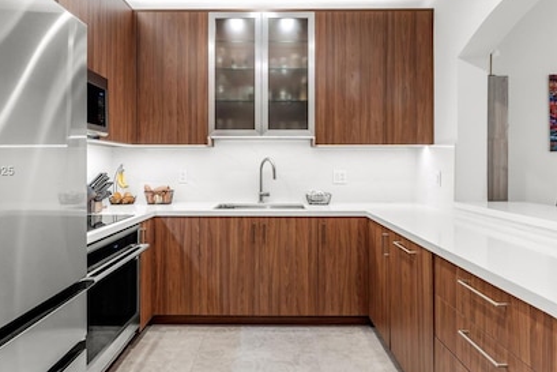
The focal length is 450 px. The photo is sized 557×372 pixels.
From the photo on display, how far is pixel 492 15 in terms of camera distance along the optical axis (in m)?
2.58

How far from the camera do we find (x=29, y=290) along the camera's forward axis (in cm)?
108

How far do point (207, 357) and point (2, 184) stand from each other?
2.12 meters

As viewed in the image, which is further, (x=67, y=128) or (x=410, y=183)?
(x=410, y=183)

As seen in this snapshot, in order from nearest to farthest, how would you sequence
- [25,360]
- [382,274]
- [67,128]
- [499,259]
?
[25,360] → [67,128] → [499,259] → [382,274]

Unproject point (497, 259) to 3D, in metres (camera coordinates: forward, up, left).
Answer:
(1.55, -0.25, -0.74)

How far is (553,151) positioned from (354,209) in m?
1.62

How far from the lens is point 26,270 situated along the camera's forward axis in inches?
42.1

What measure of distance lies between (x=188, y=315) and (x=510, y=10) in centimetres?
286

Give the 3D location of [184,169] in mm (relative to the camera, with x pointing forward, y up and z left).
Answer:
(3882, 143, 809)

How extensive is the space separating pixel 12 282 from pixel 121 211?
2.28 meters

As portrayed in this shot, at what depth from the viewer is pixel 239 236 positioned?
3.30 meters

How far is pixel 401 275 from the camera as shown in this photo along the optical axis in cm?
245

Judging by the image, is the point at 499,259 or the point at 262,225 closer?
the point at 499,259

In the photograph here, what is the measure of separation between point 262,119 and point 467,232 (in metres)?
1.86

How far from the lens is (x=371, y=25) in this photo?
353cm

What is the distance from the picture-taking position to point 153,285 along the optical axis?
3.24 meters

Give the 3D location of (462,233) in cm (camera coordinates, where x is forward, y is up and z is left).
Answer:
(215, -22, -87)

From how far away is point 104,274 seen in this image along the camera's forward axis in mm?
2111

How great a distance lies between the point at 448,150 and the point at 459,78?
19.9 inches

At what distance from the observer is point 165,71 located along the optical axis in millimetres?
3530

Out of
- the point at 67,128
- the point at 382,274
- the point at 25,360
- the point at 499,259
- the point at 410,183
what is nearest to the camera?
the point at 25,360

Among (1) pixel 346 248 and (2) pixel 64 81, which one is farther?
(1) pixel 346 248
